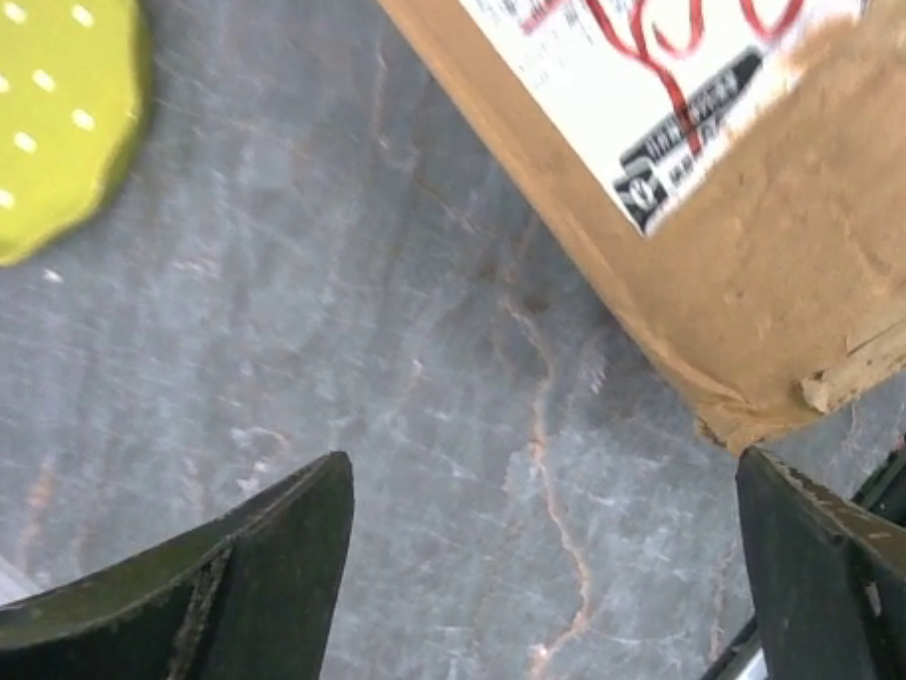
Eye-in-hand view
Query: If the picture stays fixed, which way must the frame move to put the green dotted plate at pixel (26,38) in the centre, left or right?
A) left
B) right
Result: A
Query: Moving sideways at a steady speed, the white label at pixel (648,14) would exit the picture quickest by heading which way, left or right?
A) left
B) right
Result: B
